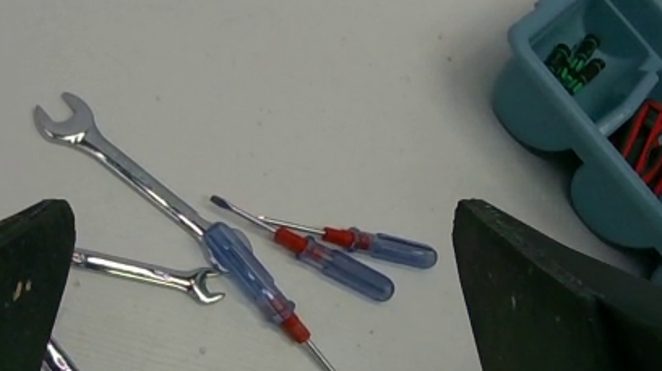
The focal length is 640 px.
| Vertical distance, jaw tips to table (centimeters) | 28.4 |
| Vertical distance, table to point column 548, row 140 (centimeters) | 3.6 |
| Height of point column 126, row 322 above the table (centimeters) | 0.0 |
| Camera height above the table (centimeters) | 41.3 |
